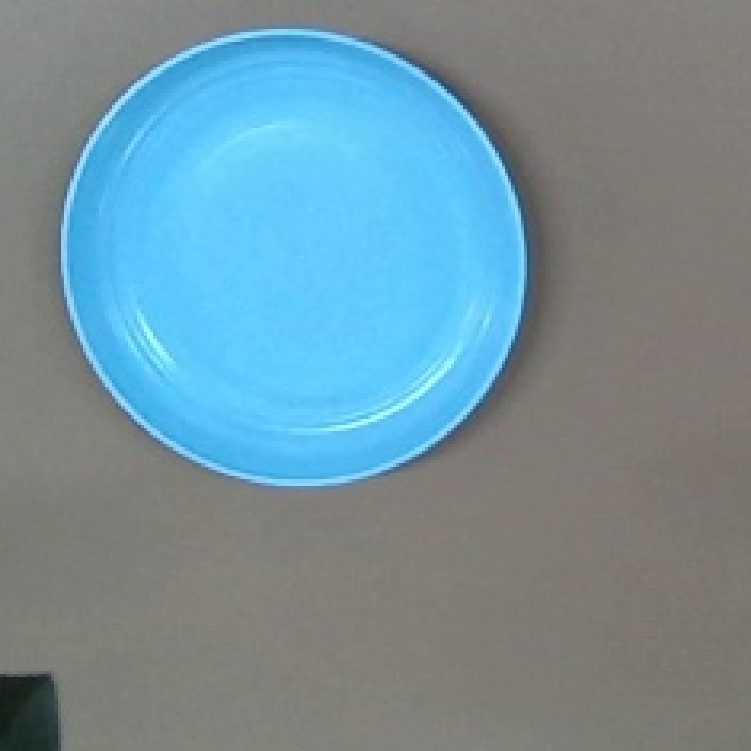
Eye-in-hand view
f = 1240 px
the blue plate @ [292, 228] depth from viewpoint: 55 cm
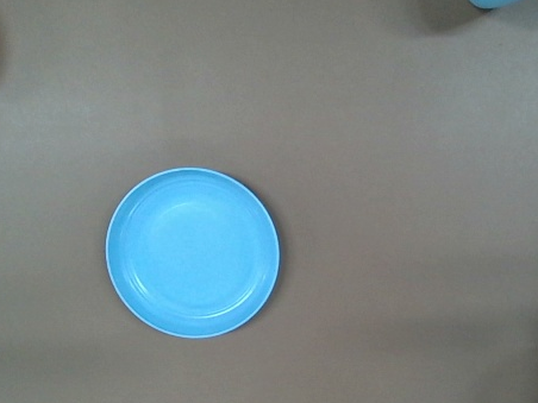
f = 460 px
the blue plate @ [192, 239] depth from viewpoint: 54 cm
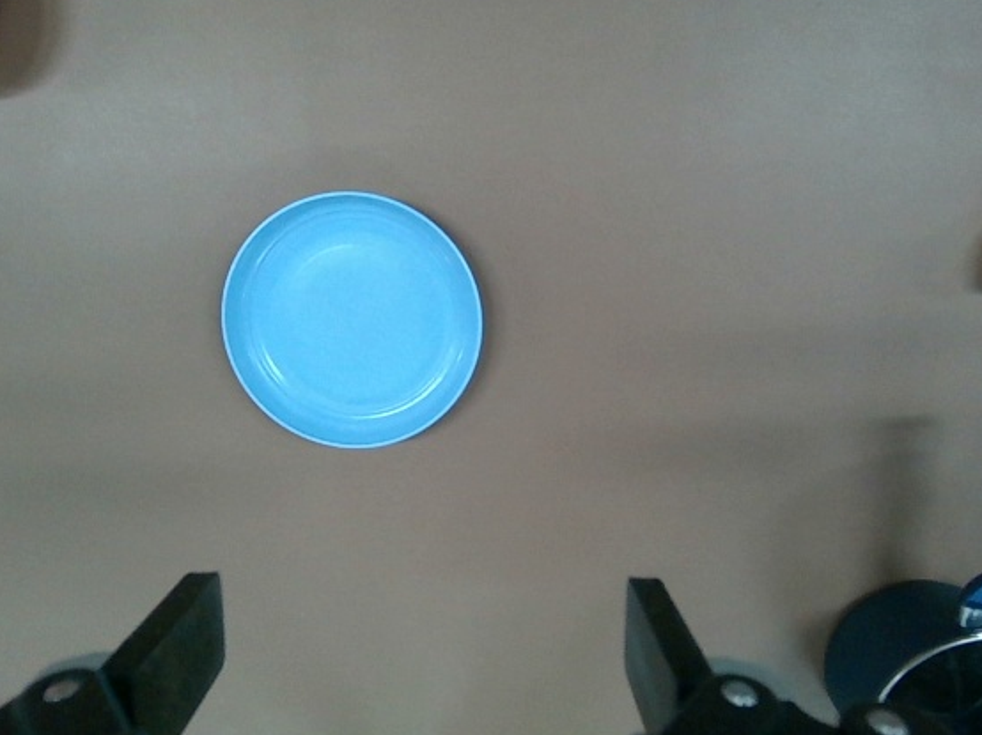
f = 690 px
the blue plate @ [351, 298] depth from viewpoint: 54 cm
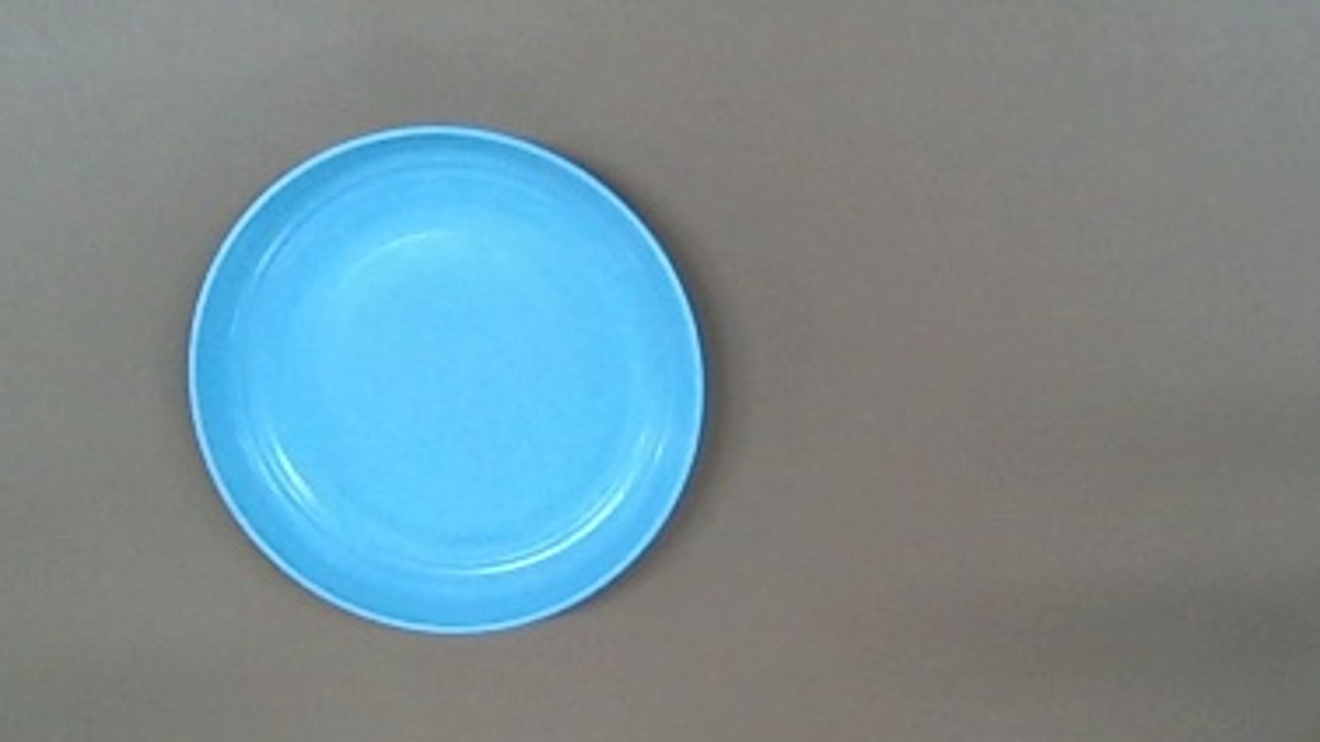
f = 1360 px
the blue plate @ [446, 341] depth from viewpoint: 54 cm
